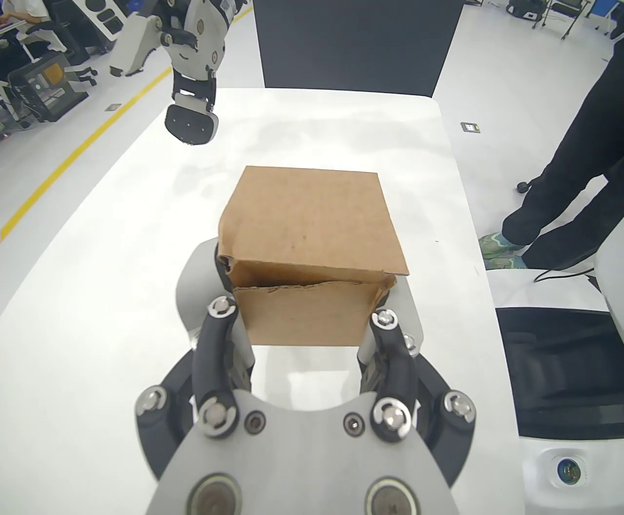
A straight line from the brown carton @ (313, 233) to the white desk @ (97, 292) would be 12 inches long.
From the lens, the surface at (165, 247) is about 12 inches away.
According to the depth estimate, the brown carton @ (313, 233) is 4 inches from the camera.
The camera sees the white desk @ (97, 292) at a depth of 11 inches.
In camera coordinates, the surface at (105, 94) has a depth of 84 inches.
